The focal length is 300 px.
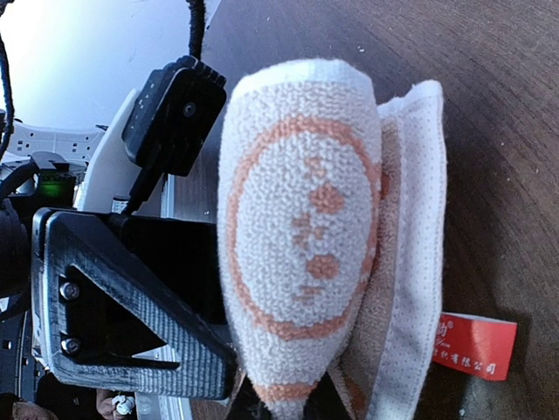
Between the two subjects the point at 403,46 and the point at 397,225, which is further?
the point at 403,46

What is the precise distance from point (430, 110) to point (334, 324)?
6.5 centimetres

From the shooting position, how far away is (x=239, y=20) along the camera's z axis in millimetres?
316

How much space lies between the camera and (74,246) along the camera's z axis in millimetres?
80

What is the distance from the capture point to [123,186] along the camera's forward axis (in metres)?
0.14

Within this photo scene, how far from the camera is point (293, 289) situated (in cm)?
6.4

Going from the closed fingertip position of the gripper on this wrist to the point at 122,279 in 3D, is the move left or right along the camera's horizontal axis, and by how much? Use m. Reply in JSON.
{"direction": "left", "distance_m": 0.051}

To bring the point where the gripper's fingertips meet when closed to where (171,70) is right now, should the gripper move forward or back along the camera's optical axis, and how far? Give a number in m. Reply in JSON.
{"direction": "forward", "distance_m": 0.020}

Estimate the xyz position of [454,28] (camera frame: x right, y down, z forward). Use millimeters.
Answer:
(63, -66, 83)

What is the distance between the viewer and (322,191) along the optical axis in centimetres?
6.4

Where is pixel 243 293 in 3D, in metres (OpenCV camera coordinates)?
(-0.010, 0.020, 0.068)

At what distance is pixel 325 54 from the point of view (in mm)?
150

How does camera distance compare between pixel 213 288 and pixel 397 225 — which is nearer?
pixel 397 225

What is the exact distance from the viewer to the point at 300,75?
0.211 ft

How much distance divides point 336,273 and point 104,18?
73.9 cm

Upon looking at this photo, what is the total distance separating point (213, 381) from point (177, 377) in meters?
0.01

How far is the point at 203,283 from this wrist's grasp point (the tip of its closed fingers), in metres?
0.07

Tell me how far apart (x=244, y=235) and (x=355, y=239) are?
0.084 feet

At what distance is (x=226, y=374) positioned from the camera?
0.07 metres

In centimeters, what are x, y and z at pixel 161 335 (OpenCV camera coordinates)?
(-3.7, 3.8, 7.8)

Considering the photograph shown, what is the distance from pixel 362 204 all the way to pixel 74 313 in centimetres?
10.1

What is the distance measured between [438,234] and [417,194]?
13 millimetres

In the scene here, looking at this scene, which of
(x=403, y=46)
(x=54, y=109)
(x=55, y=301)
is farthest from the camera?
(x=54, y=109)

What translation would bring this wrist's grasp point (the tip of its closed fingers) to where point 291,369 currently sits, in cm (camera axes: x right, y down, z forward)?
(0.0, -1.6, -2.8)

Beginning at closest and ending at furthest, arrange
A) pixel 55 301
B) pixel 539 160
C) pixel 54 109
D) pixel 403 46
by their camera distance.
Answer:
pixel 539 160 < pixel 55 301 < pixel 403 46 < pixel 54 109

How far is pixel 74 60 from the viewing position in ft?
1.75

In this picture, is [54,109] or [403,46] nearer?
[403,46]
